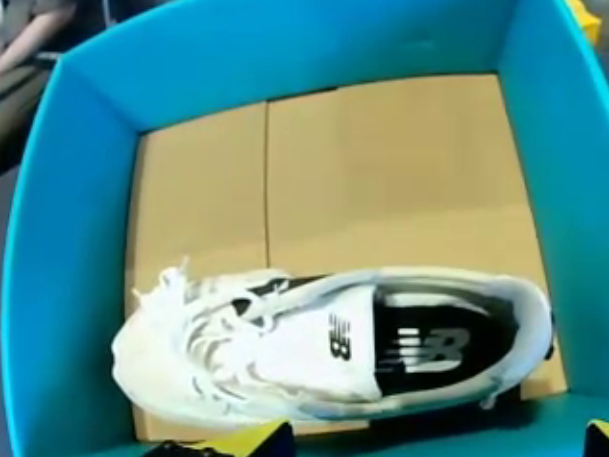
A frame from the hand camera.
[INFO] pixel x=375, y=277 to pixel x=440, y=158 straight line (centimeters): 15.8
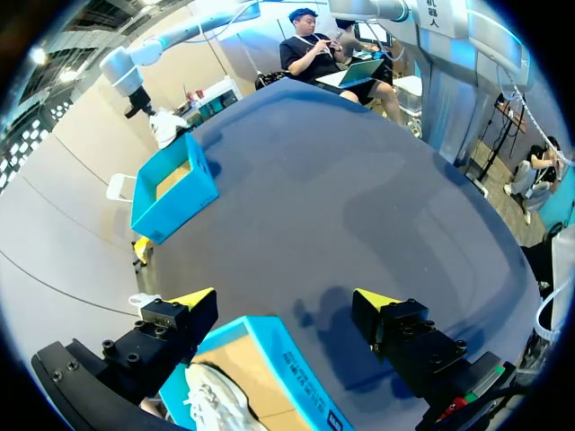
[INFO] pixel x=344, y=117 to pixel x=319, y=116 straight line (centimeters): 9.8
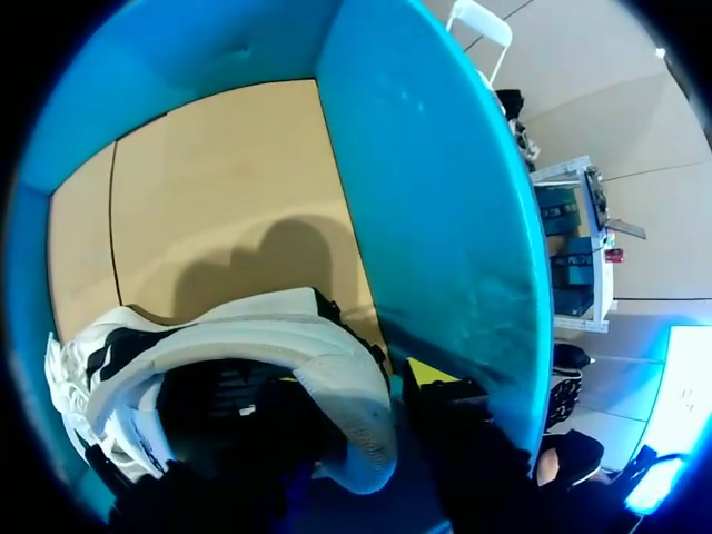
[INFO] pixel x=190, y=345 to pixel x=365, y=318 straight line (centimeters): 13.2
